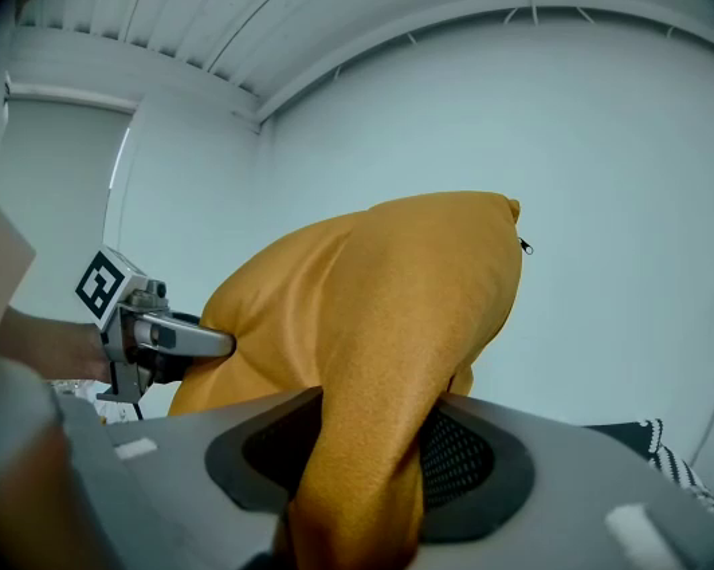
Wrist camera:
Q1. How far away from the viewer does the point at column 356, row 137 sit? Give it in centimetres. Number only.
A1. 109.2

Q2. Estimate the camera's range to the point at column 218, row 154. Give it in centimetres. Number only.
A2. 131.7

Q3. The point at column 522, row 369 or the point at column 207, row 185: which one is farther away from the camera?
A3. point at column 207, row 185

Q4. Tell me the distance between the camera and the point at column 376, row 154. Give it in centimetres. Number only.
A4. 102.0

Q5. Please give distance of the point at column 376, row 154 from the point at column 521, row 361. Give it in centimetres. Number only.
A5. 123.7

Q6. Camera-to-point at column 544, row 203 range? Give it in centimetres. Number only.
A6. 58.7

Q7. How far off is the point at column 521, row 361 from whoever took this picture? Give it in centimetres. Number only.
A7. 64.4

